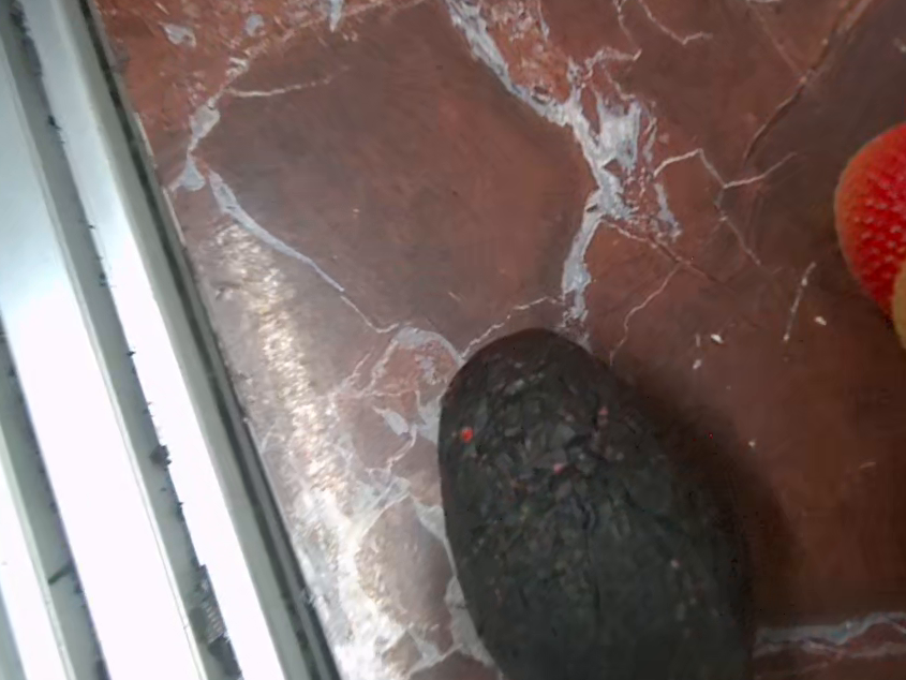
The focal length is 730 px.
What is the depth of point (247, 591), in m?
0.170
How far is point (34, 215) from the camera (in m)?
0.185
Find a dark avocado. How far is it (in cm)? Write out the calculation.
Pixel: (595, 586)
Opposite edges: (470, 618), (752, 561)
Apparent size = √((752 − 470)² + (618 − 561)²) = 288 px
True size ≈ 4.9 cm
Distance from the camera = focal length × true size ÷ apparent size = 730 × 4.9 ÷ 288 = 12.4 cm
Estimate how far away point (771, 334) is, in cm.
16.6
